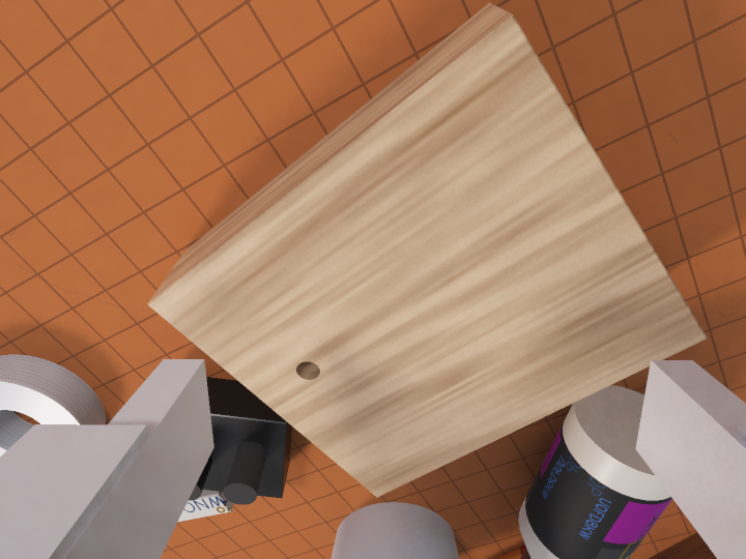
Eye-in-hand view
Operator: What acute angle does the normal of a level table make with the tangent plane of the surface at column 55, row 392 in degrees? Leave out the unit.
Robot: 0
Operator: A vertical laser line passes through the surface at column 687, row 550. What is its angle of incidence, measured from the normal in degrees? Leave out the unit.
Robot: 90
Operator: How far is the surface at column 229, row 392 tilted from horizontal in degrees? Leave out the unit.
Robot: 90
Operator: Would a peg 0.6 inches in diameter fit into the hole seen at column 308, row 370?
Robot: Nope
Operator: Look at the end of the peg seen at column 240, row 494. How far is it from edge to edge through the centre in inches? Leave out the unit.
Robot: 0.6
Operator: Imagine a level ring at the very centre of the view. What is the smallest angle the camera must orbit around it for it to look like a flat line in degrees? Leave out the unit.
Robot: 59
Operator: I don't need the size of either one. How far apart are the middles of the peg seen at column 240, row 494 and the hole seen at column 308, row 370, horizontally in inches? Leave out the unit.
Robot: 3.0
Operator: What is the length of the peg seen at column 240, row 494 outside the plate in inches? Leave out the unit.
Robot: 0.9
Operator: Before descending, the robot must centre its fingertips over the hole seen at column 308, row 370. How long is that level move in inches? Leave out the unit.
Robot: 2.6
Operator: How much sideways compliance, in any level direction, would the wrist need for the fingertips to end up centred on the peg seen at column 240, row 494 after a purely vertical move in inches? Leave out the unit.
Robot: 5.5
